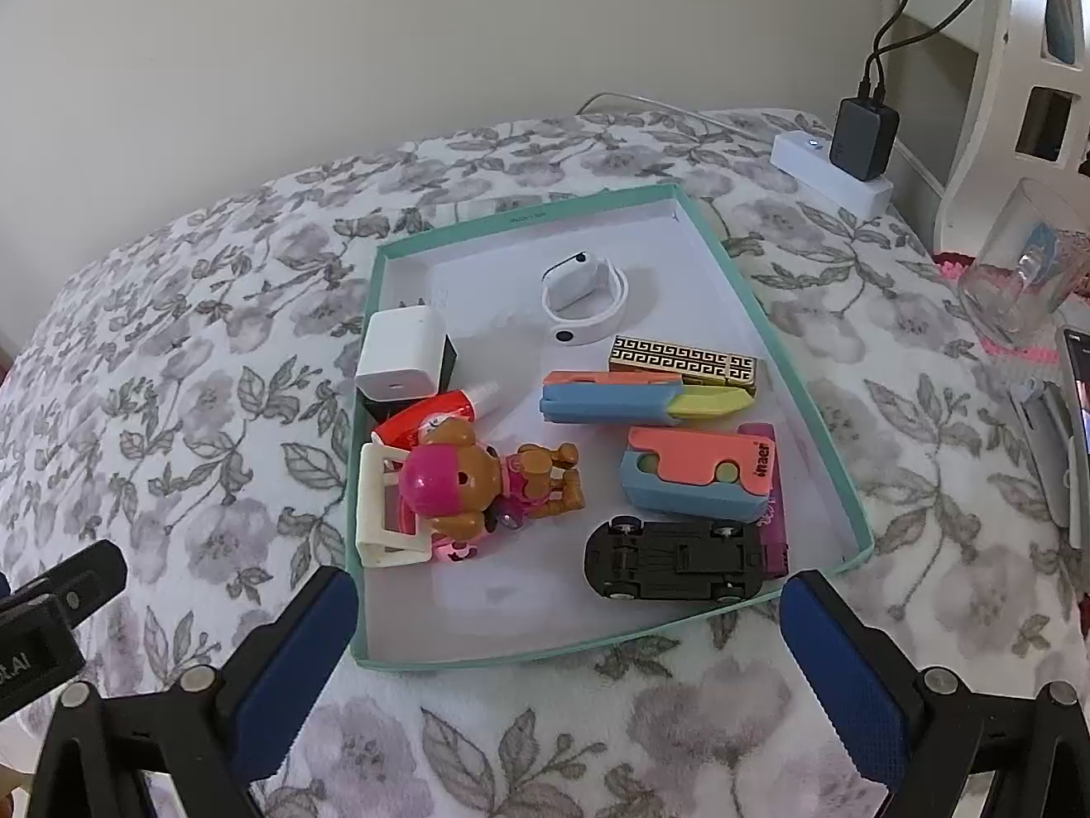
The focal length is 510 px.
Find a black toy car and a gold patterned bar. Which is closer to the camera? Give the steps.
Black toy car: at (676, 556), depth: about 20.0 cm
Gold patterned bar: at (684, 362), depth: about 26.6 cm
Compare the depths: 20.0 < 26.6
Closer to the camera: black toy car
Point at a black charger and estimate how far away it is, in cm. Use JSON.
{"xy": [846, 166], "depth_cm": 34.2}
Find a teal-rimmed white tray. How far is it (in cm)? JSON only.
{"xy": [821, 451], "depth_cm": 22.4}
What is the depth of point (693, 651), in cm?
20.1
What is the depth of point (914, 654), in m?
0.178
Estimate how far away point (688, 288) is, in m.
0.318
